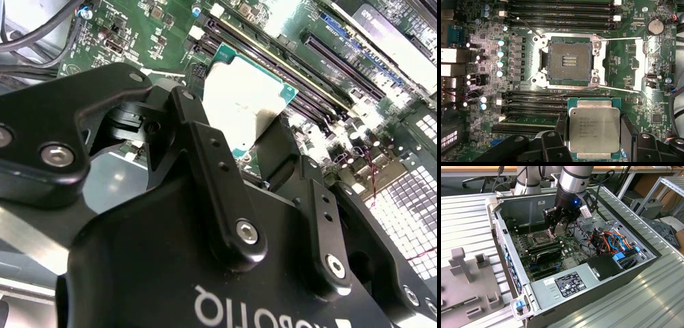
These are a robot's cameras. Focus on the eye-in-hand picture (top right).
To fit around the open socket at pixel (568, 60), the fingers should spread nine centimetres.
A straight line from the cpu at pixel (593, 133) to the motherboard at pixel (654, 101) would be thirteen centimetres long.
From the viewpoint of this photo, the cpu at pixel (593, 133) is fifteen centimetres away.
